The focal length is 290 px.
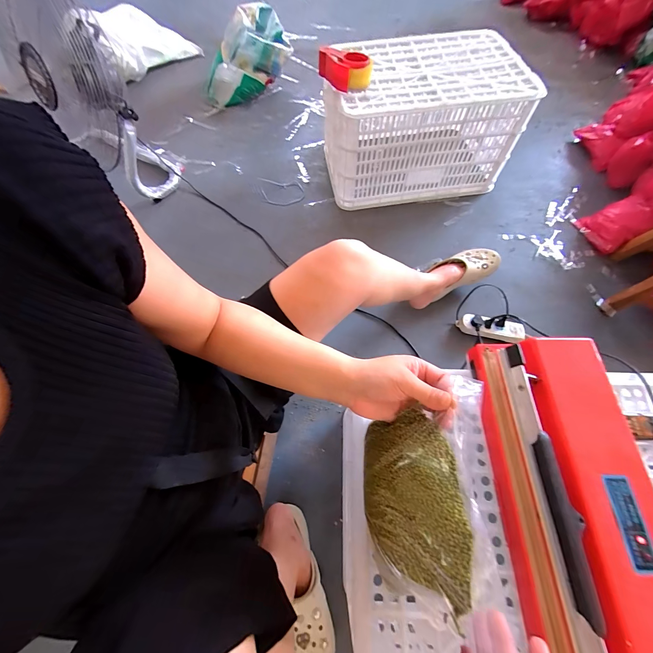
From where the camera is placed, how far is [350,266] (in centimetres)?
46.4

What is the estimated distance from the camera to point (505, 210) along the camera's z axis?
105.3cm

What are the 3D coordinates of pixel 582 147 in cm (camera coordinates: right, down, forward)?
(101.9, -71.1, 114.7)

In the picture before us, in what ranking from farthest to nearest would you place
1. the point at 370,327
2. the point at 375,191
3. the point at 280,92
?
the point at 280,92, the point at 375,191, the point at 370,327

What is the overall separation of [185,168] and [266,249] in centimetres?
60.7

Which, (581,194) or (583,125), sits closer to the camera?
(581,194)

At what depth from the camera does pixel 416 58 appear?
93.0 centimetres

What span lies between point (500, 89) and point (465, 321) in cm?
68.3

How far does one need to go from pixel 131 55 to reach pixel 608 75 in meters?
2.263

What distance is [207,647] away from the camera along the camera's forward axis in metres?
0.292

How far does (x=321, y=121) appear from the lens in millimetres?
1334

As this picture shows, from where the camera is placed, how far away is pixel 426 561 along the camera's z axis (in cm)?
28.6

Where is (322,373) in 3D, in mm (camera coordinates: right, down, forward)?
(-4, 54, 333)

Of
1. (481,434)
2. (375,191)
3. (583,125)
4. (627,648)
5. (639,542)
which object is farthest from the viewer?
(583,125)

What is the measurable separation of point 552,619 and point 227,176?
145.8 centimetres

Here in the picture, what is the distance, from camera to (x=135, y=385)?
0.223 m

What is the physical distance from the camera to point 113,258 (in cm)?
20.1

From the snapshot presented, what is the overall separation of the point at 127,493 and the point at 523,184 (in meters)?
1.430

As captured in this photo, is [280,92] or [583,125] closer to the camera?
[583,125]

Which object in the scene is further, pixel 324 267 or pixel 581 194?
pixel 581 194

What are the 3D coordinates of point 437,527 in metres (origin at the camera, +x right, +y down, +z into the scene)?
(0.112, 0.203, 0.291)

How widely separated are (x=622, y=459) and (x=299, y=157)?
133.1cm

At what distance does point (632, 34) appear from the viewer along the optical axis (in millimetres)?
1331
